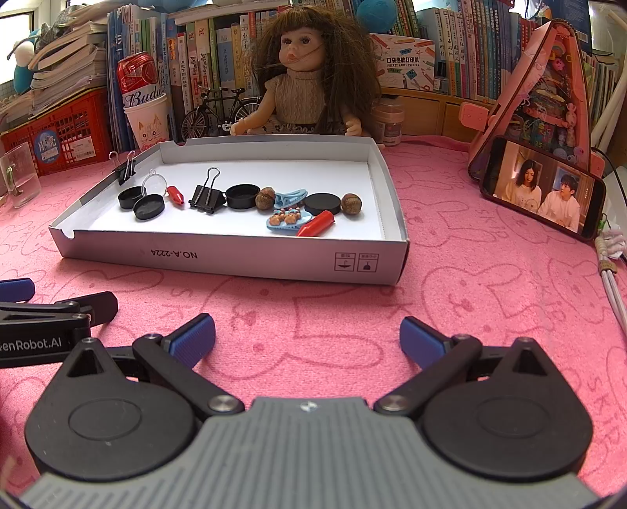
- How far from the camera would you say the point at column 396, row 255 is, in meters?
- 0.169 m or so.
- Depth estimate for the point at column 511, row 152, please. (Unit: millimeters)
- Approximately 265 mm.
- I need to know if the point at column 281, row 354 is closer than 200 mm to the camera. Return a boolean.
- True
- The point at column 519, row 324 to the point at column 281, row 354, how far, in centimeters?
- The distance is about 15.4 cm.
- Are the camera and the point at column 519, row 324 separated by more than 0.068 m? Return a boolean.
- True
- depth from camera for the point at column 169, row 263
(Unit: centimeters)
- 18.8 cm, roughly.
